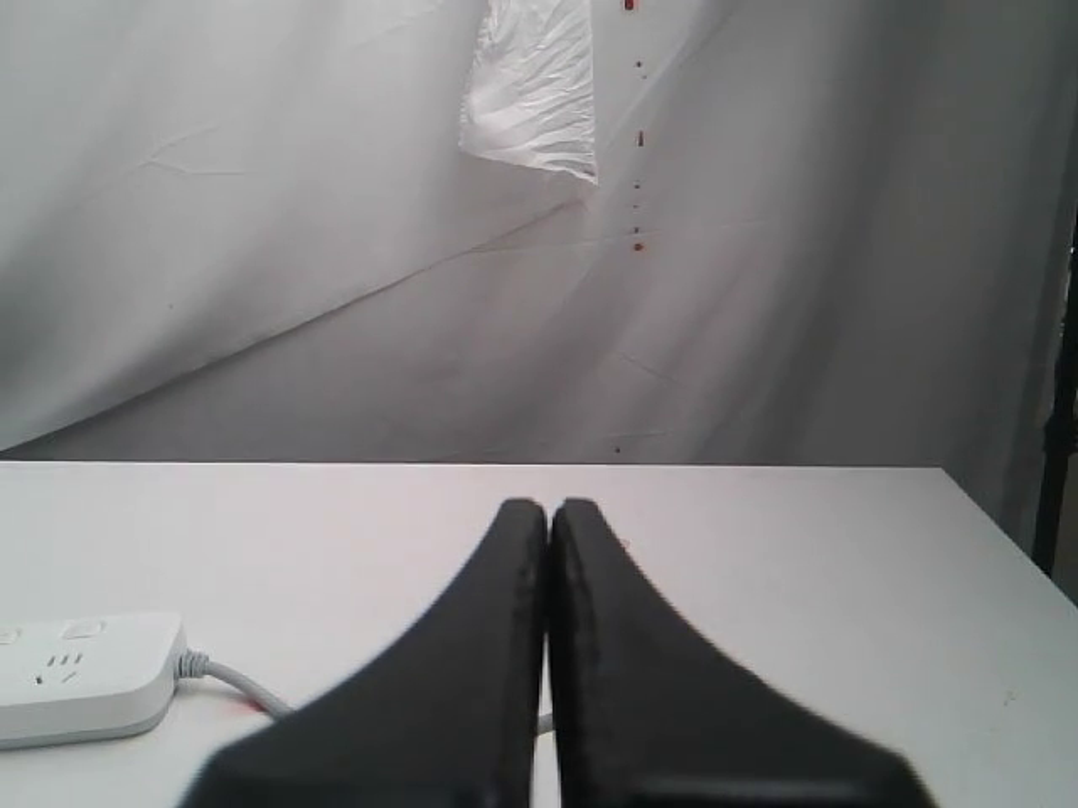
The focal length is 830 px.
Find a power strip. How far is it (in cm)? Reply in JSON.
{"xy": [88, 677], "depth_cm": 40.6}
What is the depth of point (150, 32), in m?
0.838
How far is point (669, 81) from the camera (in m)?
0.866
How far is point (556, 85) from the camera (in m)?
0.807
